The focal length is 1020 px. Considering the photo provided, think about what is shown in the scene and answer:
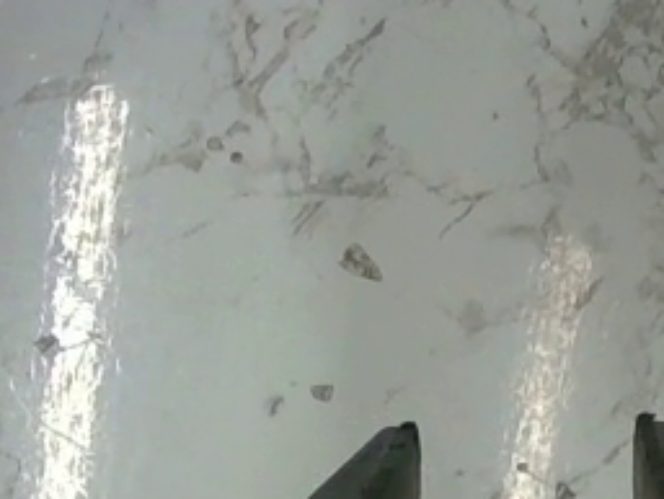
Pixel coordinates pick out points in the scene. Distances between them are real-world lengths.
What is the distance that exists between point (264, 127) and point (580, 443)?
0.374 feet

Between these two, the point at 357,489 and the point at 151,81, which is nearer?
the point at 357,489

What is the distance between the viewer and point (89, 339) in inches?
9.92

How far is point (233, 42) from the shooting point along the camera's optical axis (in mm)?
243

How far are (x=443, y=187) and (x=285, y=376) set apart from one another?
0.06 meters

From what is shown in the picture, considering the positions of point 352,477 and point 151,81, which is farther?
point 151,81

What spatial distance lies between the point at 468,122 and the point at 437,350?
0.06 m

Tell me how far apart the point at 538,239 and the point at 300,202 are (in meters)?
0.06

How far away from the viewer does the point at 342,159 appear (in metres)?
0.25

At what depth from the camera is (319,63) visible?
0.802ft

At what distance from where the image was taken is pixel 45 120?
244 mm

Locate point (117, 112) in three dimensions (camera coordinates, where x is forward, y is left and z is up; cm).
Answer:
(24.5, 4.7, 3.0)

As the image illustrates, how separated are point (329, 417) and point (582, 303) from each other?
0.232 feet

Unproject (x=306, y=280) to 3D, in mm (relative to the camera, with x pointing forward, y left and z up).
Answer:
(252, 5, -8)

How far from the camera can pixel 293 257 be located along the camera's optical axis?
0.824 ft

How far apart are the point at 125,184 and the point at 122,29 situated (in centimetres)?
3.4

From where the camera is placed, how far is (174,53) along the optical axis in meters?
0.24

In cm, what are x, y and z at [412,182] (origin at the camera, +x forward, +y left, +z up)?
(25.0, -2.0, 1.6)

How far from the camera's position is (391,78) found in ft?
0.81

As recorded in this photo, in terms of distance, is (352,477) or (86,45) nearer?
(352,477)

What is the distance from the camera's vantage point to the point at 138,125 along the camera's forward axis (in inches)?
9.66
